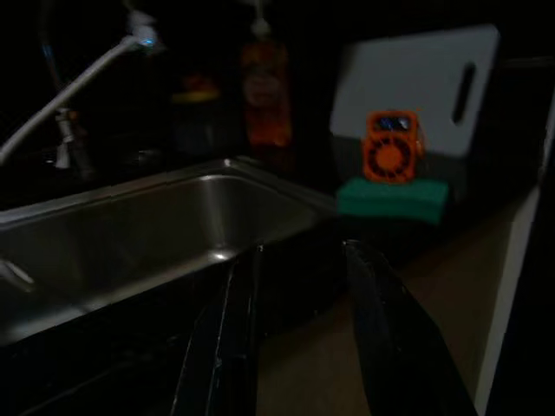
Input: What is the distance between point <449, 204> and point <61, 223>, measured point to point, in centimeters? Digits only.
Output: 56.5
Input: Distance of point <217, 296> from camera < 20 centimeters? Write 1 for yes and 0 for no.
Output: 1
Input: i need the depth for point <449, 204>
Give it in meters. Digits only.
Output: 0.373
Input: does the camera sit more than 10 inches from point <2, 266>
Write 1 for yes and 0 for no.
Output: 1
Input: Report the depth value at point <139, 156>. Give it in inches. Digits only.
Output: 26.4
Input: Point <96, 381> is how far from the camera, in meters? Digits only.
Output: 0.194
